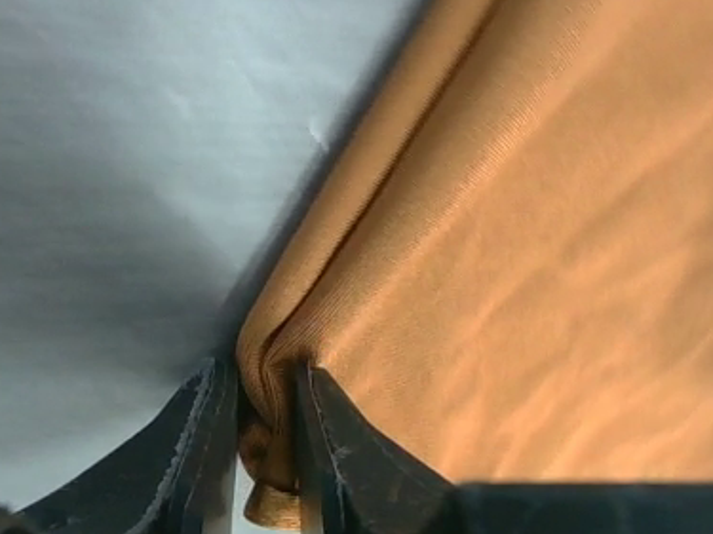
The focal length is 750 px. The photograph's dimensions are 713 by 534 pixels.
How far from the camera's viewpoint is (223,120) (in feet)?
0.410

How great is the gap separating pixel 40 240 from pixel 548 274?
124mm

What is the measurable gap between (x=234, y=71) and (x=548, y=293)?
0.108 m

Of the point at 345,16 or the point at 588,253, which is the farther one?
the point at 588,253

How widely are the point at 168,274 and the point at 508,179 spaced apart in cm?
7.7

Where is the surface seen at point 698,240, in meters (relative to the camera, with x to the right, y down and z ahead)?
(0.097, -0.007, 0.223)

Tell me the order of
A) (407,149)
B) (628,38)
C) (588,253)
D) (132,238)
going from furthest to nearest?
(588,253) → (628,38) → (407,149) → (132,238)

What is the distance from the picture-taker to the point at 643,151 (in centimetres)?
19.0

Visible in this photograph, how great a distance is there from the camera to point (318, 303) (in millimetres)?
148

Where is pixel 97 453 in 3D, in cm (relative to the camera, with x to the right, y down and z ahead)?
(-5.1, 3.7, 14.1)

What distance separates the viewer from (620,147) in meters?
0.185

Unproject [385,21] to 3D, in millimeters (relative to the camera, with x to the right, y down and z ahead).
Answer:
(5, -43, 134)

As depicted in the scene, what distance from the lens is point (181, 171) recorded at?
4.91 inches

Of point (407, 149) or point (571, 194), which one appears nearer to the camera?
point (407, 149)

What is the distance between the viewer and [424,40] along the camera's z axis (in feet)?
0.453

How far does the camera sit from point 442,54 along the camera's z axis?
14.0 cm

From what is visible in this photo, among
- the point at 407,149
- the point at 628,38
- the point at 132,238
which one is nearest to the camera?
the point at 132,238

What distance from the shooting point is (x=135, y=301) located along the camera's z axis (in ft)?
0.429

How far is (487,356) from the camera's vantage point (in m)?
0.193

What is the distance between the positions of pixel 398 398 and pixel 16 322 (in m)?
0.092

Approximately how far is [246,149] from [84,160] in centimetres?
2.8

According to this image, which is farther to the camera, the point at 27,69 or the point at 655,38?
the point at 655,38

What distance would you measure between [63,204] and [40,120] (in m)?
0.014
